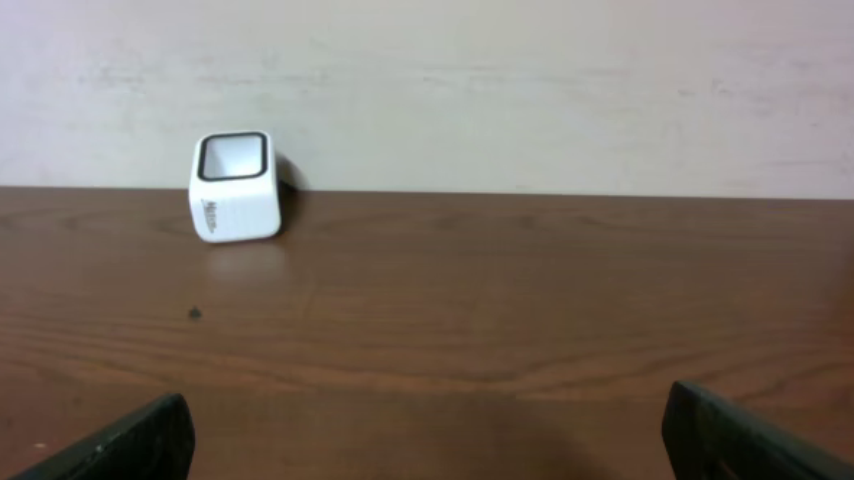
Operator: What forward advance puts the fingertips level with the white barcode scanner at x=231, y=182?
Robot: 0.386 m.
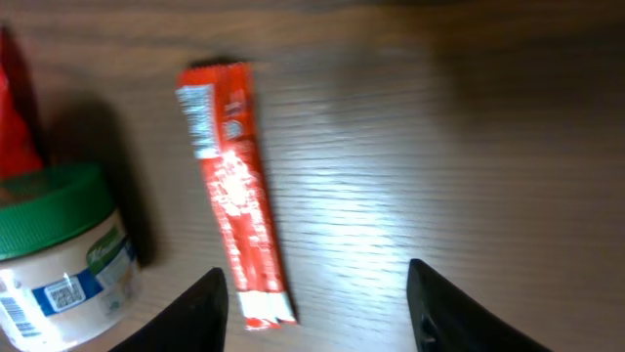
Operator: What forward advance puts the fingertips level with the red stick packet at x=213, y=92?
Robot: 0.067 m.
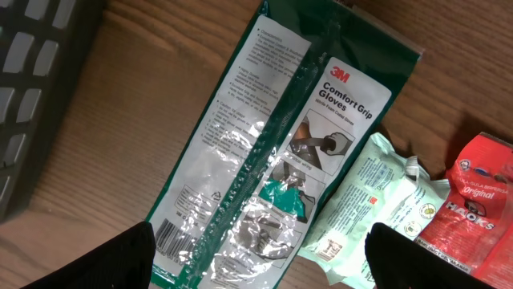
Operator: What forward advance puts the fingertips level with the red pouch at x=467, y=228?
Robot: 0.085 m.
